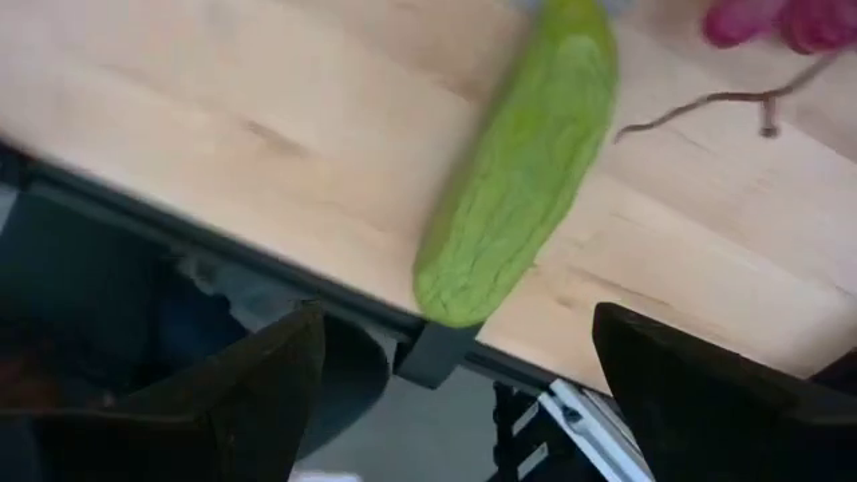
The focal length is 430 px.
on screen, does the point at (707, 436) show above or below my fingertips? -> below
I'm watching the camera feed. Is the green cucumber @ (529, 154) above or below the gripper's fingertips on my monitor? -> above
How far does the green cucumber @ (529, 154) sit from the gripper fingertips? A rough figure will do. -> 3 in
